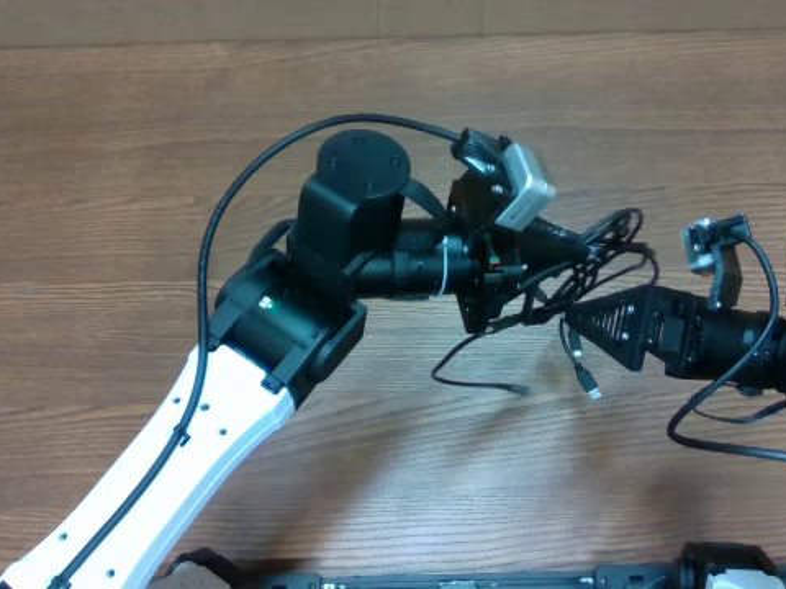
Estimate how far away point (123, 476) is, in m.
0.42
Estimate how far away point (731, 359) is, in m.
0.56
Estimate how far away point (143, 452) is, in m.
0.42
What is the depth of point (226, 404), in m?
0.44
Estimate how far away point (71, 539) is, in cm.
40.5
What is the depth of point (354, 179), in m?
0.44
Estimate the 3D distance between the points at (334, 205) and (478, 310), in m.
0.14
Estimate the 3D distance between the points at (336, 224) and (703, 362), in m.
0.32
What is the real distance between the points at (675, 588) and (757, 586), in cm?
8.6
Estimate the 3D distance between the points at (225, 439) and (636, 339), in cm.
31.2
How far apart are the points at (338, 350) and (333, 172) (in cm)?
11.3
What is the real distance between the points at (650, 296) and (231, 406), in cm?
31.4
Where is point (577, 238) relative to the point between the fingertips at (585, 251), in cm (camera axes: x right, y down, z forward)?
-0.8, -0.9, -0.8
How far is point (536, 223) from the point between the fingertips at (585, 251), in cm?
5.2
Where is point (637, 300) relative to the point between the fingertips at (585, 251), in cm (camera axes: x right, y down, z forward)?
3.9, 3.7, -0.2
